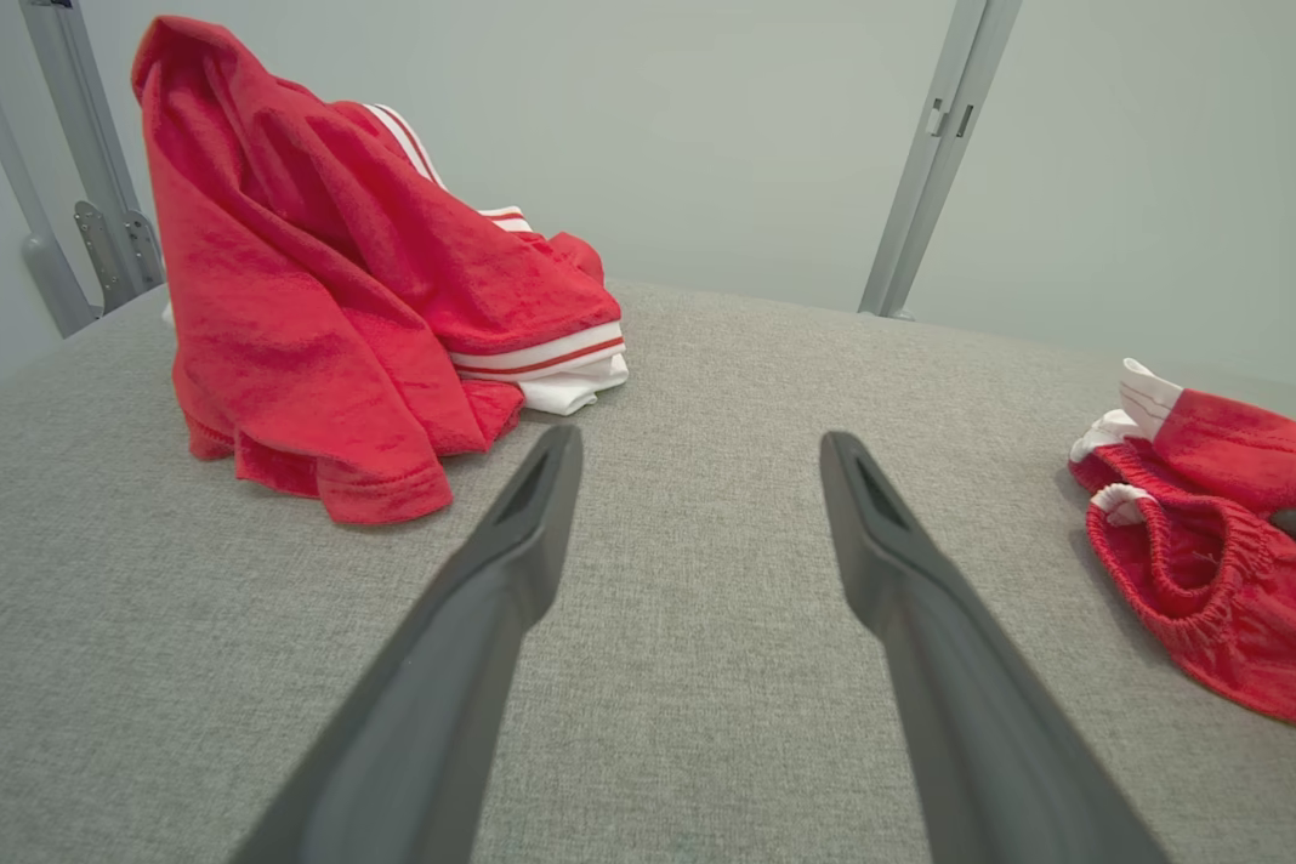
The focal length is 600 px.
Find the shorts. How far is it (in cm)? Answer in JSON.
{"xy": [1235, 607], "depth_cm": 20.7}
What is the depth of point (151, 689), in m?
0.171
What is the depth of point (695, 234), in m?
0.723
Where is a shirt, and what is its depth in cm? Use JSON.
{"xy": [313, 302], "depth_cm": 22.1}
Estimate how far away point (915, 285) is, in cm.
76.9
